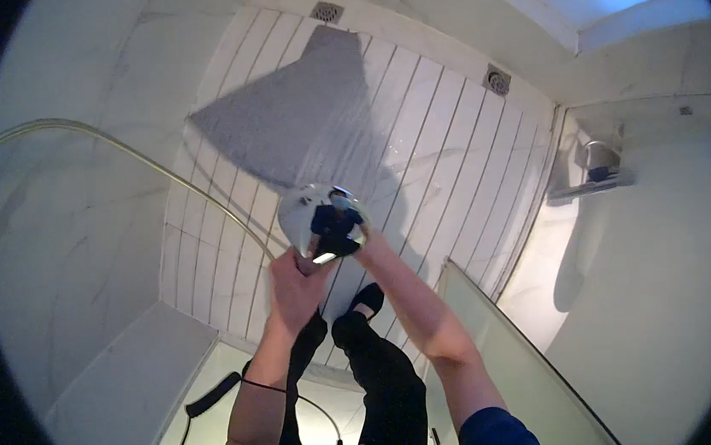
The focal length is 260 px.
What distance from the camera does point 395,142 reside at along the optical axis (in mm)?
729

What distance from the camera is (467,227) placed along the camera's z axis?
0.82 meters

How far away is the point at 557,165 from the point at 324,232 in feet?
3.01

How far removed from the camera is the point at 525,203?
79.1 cm

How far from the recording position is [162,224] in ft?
2.52

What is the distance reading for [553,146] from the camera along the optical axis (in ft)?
2.40

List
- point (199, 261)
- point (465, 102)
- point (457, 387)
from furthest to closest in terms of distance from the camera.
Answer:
point (199, 261) → point (465, 102) → point (457, 387)

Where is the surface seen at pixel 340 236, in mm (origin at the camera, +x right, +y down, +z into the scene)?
(-17, 16, 310)

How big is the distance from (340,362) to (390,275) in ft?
2.54

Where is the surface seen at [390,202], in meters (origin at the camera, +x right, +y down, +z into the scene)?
(0.104, -0.060, 0.770)

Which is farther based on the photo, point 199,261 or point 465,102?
point 199,261

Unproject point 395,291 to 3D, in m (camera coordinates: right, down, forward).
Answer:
(0.051, 0.089, 0.326)

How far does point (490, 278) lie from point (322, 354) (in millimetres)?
686

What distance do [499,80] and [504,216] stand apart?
19.15 inches

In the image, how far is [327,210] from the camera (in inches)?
11.81

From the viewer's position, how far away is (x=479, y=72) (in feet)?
2.29

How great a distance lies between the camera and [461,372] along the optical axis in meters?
0.26

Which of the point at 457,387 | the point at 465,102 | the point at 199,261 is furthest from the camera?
the point at 199,261

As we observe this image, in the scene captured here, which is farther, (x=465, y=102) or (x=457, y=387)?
(x=465, y=102)

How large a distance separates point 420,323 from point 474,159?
0.62 m

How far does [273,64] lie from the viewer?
66.5 cm

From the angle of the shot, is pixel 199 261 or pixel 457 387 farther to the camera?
pixel 199 261

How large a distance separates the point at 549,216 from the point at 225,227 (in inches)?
45.59
